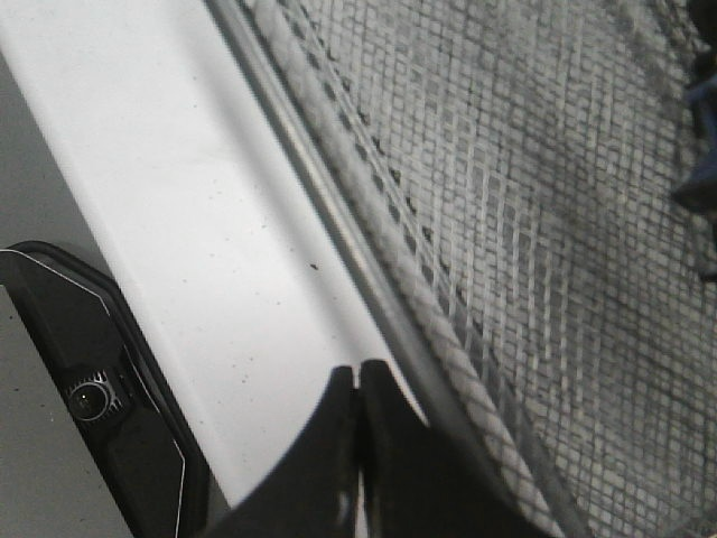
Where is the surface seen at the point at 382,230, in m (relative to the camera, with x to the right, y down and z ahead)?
(0.009, -0.009, 0.189)

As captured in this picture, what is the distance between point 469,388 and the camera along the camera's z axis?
17.3 centimetres

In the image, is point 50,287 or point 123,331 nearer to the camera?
point 50,287

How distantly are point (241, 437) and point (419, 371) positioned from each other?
66 mm

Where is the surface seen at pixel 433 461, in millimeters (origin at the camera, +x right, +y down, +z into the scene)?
(11, 28, 76)

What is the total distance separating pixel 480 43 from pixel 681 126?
0.080 m

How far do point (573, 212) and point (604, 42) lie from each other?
0.066 metres

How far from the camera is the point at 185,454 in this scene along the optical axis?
0.814 meters

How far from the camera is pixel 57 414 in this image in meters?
0.691

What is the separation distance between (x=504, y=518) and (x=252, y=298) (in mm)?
142

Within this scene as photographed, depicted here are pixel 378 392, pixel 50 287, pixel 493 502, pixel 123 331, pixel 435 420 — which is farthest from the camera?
pixel 123 331

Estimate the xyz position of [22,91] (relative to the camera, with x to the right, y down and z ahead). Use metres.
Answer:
(-0.117, -0.058, 0.196)

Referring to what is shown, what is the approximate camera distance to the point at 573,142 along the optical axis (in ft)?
0.659

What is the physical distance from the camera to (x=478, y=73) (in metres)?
0.202

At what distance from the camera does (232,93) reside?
0.203 metres

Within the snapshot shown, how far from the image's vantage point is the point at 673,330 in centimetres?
19.7

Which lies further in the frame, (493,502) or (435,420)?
(435,420)

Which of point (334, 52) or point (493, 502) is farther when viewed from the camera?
point (334, 52)

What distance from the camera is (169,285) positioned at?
0.191 metres

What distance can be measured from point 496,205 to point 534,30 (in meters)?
0.068

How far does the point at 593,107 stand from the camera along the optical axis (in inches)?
8.00

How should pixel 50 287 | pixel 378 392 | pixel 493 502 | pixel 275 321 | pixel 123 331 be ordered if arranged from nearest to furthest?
pixel 493 502
pixel 378 392
pixel 275 321
pixel 50 287
pixel 123 331
